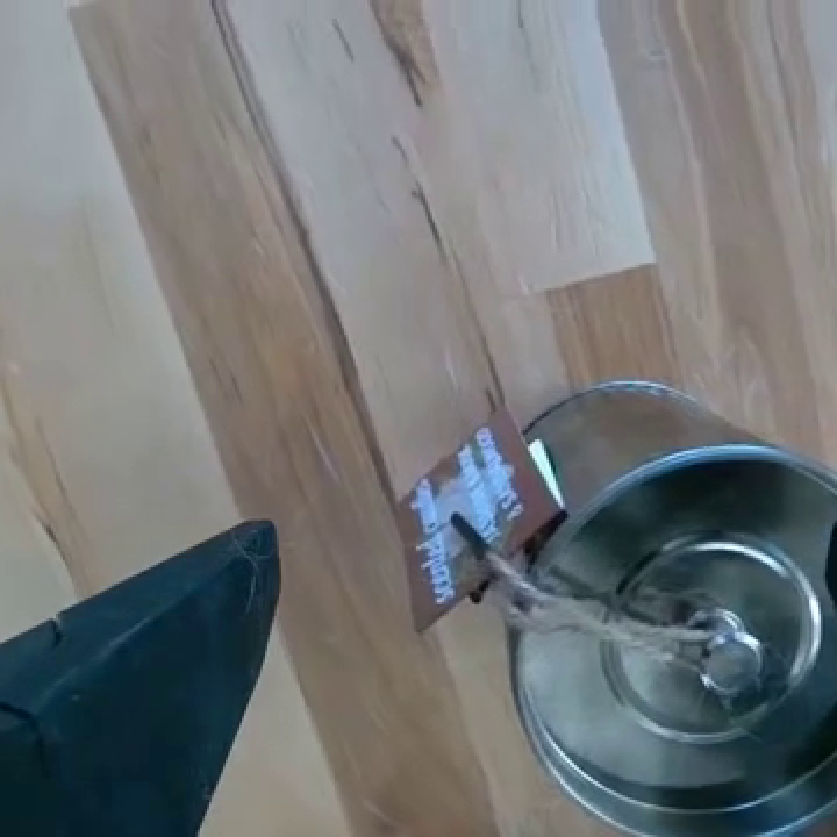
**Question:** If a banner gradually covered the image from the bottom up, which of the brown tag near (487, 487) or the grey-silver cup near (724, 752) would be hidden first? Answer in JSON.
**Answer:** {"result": "the grey-silver cup"}

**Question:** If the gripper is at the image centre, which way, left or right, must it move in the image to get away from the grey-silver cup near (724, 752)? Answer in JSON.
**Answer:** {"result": "left"}

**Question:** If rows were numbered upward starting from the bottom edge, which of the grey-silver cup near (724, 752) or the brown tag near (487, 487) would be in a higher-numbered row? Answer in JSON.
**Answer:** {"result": "the brown tag"}

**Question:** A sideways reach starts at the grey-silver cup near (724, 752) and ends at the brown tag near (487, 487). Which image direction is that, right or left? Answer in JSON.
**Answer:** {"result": "left"}

